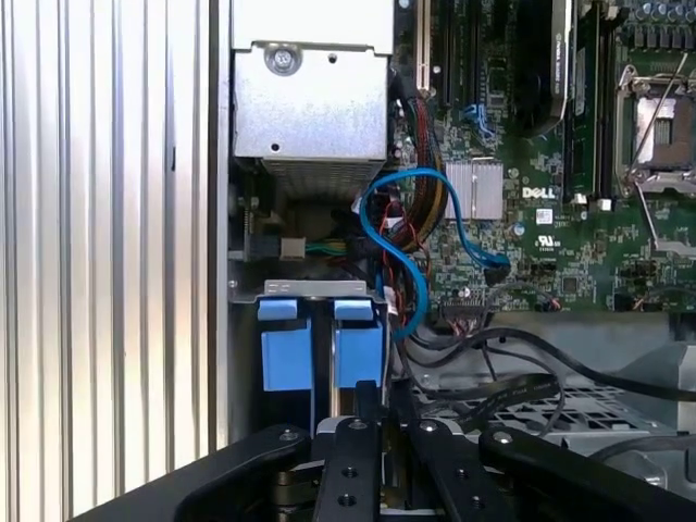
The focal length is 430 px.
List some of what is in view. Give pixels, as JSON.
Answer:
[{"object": "blue cable", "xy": [400, 256]}]

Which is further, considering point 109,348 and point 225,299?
point 109,348

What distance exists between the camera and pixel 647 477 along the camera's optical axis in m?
0.202

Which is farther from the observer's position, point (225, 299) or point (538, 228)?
point (538, 228)

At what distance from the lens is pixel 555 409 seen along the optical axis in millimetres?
289

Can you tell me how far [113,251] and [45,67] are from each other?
14.5 cm

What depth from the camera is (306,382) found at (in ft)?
0.614

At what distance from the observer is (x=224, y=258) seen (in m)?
0.170

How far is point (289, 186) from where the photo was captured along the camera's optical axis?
0.806 ft

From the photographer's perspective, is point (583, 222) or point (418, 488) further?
point (583, 222)

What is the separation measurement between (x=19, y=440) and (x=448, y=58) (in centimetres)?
43.2

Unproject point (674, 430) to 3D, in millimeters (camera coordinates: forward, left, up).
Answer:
(260, -200, -100)

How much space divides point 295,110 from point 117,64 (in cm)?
23.1

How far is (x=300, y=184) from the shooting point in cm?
23.7

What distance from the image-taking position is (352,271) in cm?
27.0

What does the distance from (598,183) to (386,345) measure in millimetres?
239

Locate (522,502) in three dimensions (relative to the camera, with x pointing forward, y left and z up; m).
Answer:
(0.091, -0.037, -0.050)

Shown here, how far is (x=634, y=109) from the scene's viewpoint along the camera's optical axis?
0.334 metres
